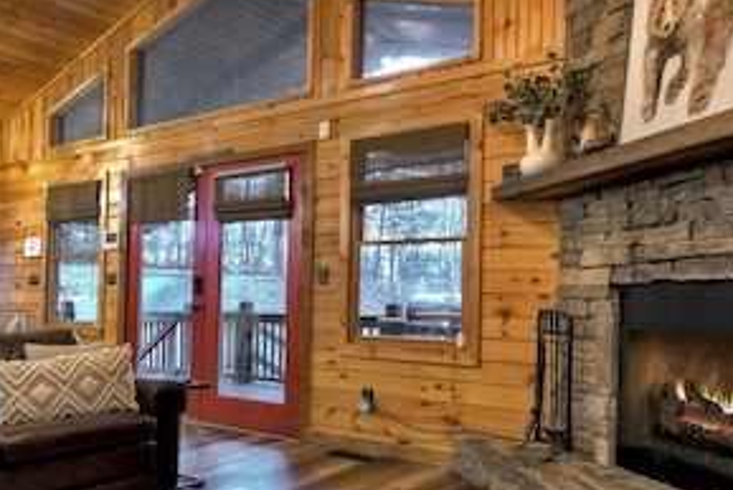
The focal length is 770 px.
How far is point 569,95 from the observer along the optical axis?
4.28 m

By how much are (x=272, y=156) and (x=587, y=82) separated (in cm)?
226

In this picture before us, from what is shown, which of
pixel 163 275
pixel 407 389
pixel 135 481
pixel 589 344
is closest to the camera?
pixel 135 481

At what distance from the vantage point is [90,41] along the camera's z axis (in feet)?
22.0

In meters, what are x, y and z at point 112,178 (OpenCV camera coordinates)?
(-2.25, -0.59, 6.52)

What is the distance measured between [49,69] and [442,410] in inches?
190

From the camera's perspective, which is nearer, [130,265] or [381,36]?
[381,36]

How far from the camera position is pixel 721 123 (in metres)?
3.03

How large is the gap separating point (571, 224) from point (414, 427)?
1.56 meters

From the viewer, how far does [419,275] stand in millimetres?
5028

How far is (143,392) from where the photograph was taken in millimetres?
3739

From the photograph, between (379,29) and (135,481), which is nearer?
(135,481)

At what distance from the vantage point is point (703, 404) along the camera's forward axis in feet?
12.2

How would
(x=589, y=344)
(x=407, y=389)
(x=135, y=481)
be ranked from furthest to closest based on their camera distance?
(x=407, y=389), (x=589, y=344), (x=135, y=481)

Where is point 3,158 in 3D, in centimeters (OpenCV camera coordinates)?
(-373, -90, 739)

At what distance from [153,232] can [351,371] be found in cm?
225

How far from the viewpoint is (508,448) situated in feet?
14.1

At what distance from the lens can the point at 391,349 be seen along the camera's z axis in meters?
5.04

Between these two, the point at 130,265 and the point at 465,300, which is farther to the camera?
the point at 130,265

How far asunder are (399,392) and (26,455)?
2.53 m

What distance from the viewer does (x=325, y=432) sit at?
5.24 meters

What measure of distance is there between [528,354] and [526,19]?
75.4 inches

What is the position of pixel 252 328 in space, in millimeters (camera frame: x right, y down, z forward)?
(-875, 633, 5716)
